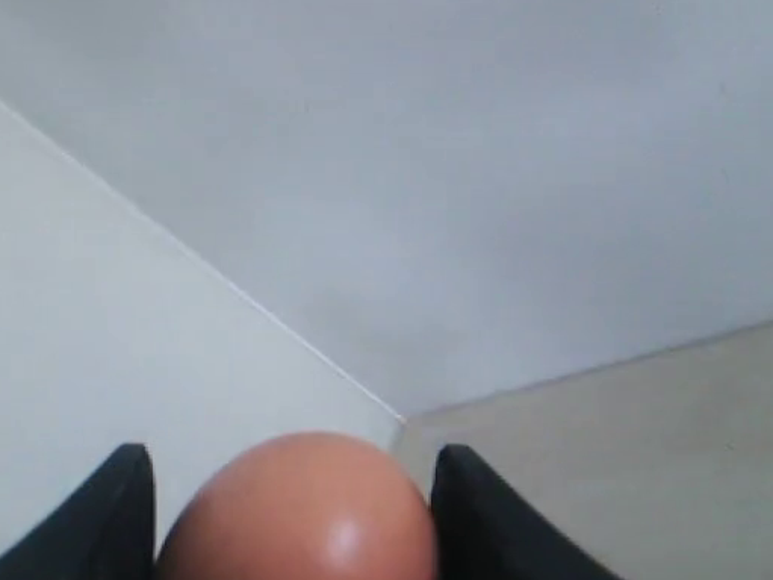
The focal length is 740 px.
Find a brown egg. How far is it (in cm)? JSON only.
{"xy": [295, 576], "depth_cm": 9.4}
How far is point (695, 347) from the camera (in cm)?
55.5
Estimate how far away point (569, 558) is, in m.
0.085
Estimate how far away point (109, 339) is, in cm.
62.7
